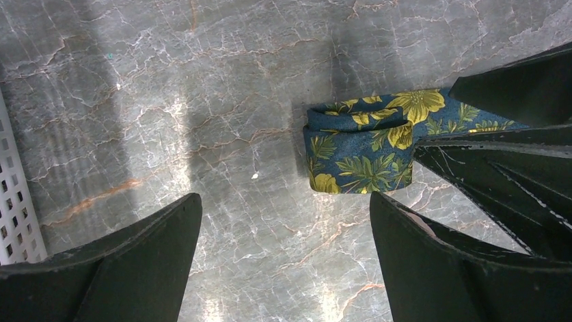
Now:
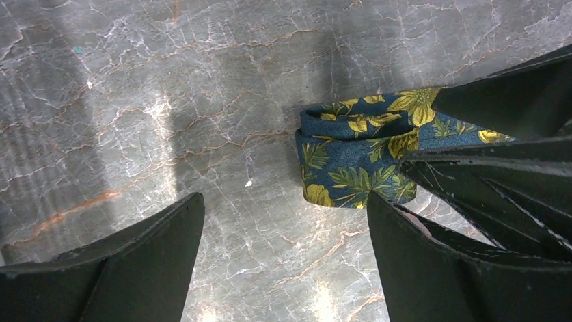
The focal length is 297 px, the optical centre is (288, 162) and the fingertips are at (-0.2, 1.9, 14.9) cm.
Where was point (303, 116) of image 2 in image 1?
[310, 113]
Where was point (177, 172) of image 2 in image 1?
[191, 164]
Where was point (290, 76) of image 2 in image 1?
[293, 81]
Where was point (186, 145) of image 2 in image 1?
[200, 141]
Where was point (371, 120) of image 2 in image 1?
[372, 114]
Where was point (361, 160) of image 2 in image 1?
[364, 149]
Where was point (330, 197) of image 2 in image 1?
[337, 184]
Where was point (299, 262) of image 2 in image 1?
[300, 249]
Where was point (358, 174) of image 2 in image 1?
[361, 162]
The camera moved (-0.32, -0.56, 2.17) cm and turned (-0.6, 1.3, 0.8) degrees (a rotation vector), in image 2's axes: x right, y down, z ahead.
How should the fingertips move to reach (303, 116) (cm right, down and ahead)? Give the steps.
Same point in image 1: (310, 113)
Lens distortion: small
With the camera's turn undone = (310, 113) rotated by (0.6, -1.3, -0.8) degrees = (303, 110)
Shift in y = 110 − 116 = -6 px, too small to triangulate
Estimated depth ≈ 17.5 cm
Right of the camera = (x − centre x) × depth ÷ focal length = (303 − 288) × 17.5 ÷ 297 = 0.9 cm
Down from the camera = (y − centre y) × depth ÷ focal length = (116 − 162) × 17.5 ÷ 297 = -2.7 cm
Offset = (right, down, depth) − fingertips = (0.9, -2.7, 17.5) − (-0.2, 1.9, 14.9) = (1.1, -4.6, 2.6) cm
Between the fingers? no
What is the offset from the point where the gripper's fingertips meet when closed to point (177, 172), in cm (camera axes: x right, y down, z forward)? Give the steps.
Same point in image 1: (191, 164)
Lens distortion: small, but the point shifts too little to triangulate reliably
Estimated depth ≈ 18.3 cm
Right of the camera = (x − centre x) × depth ÷ focal length = (177 − 288) × 18.3 ÷ 297 = -6.8 cm
Down from the camera = (y − centre y) × depth ÷ focal length = (172 − 162) × 18.3 ÷ 297 = 0.6 cm
Offset = (right, down, depth) − fingertips = (-6.8, 0.6, 18.3) − (-0.2, 1.9, 14.9) = (-6.6, -1.3, 3.4) cm
Between the fingers? no
